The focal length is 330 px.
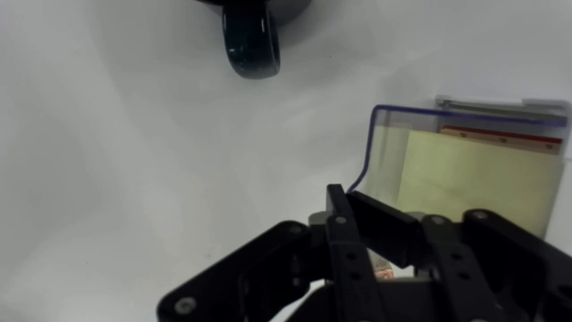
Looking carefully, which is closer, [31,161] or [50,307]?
[31,161]

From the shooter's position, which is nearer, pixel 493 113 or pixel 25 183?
pixel 493 113

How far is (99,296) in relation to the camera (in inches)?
12.24

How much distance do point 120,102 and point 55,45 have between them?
6.4 cm

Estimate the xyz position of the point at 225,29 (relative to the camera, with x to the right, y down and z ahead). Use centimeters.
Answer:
(-3.3, -7.0, 17.0)

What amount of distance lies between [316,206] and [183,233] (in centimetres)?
12.1

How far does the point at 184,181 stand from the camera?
0.914 ft

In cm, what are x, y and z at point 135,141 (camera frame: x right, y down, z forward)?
(-12.7, -1.8, 27.1)

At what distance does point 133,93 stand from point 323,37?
15.5 cm

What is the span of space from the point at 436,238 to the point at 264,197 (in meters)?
0.18

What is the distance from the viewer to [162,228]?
29.1 centimetres

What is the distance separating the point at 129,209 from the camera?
287 millimetres

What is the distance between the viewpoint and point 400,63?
0.25 m

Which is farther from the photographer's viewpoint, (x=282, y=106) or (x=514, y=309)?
(x=282, y=106)

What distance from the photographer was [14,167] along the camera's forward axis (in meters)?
0.28

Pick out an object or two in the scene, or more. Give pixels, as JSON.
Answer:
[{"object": "clear open box", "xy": [469, 115]}]

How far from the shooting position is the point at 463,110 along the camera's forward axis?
253 mm

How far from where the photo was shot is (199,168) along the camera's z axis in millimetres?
275
